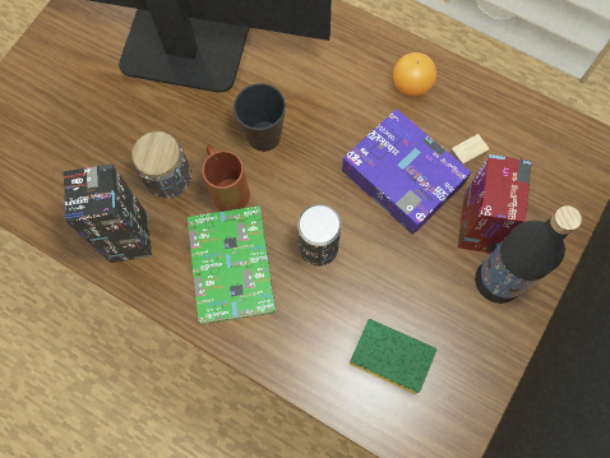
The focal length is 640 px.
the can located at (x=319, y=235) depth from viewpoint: 95.8 cm.
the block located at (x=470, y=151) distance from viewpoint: 110.3 cm.
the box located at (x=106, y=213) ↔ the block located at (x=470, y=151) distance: 60.6 cm.
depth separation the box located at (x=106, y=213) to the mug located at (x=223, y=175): 21.8 cm.
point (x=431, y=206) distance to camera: 104.2 cm.
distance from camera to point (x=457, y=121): 115.1 cm.
